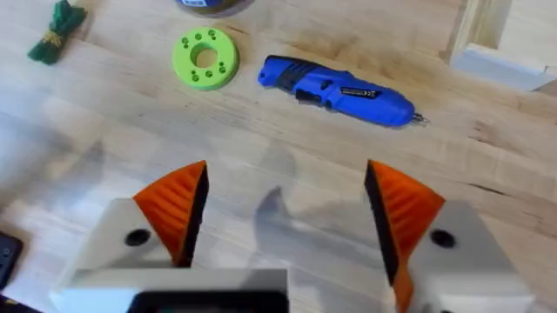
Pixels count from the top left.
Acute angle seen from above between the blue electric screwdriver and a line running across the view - 23 degrees
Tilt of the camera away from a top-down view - 8 degrees
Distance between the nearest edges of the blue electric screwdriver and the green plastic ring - 1.4 inches
